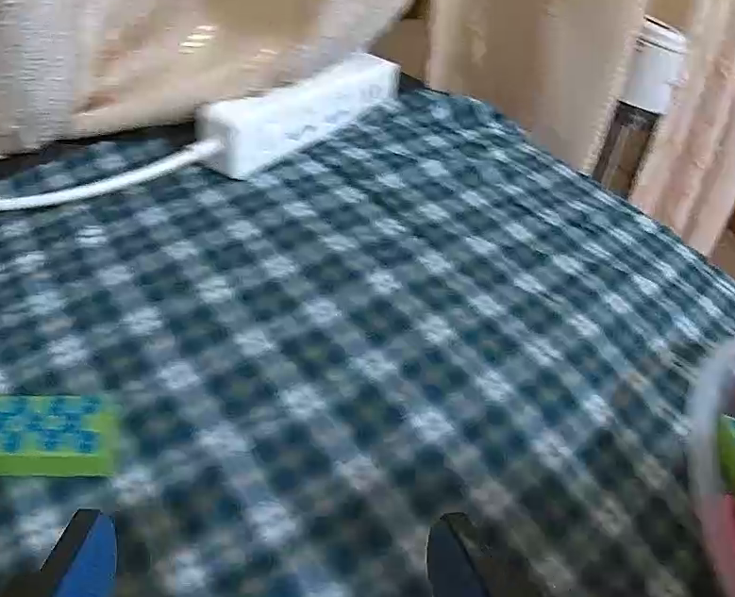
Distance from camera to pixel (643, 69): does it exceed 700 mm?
No.
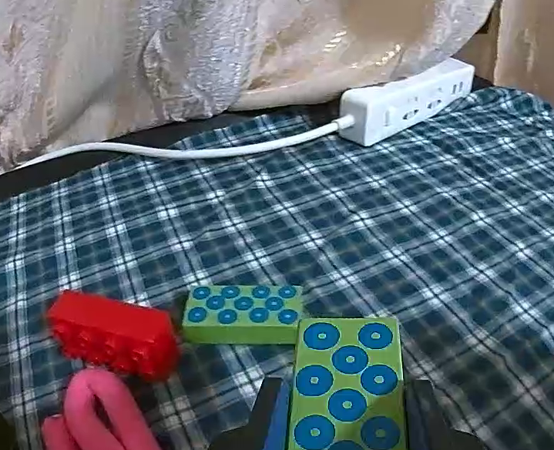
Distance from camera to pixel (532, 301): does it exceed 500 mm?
No.
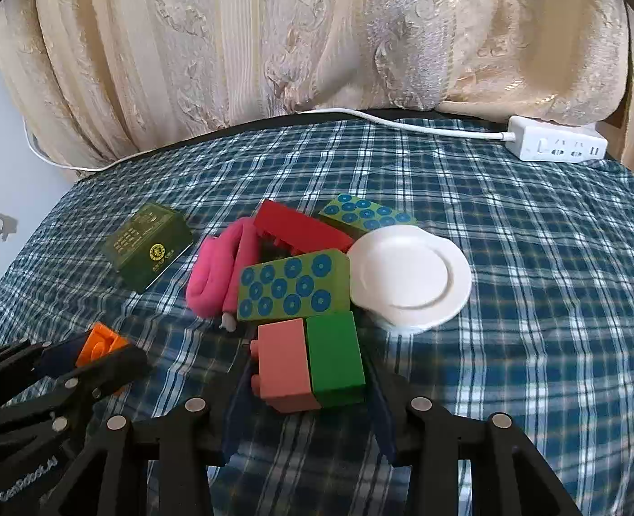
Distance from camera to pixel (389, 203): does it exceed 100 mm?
Yes.
